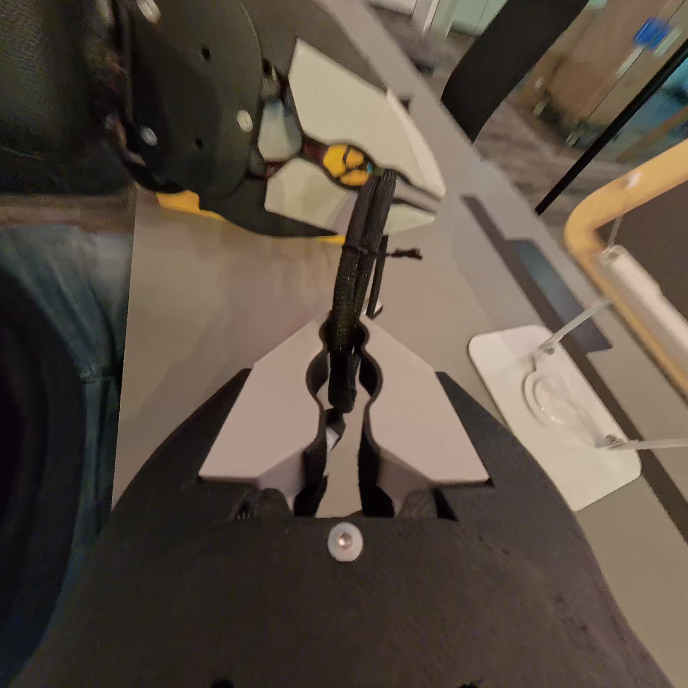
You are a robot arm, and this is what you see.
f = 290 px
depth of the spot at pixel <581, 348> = 18.1 inches
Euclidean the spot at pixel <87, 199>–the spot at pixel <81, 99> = 64.4 inches
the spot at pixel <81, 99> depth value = 2.5 inches
